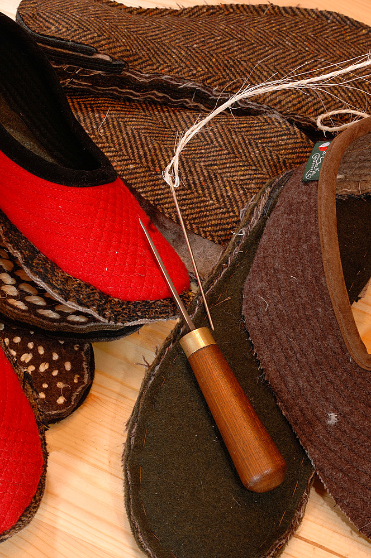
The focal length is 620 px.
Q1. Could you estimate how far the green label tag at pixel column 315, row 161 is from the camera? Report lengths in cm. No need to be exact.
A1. 39

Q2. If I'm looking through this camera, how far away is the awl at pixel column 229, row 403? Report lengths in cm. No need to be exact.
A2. 36

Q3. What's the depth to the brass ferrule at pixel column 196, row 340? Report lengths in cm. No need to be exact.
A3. 37

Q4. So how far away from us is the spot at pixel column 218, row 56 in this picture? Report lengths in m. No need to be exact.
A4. 0.48

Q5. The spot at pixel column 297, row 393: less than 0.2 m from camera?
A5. no

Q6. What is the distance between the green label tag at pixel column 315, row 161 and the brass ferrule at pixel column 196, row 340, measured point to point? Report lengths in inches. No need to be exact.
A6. 5

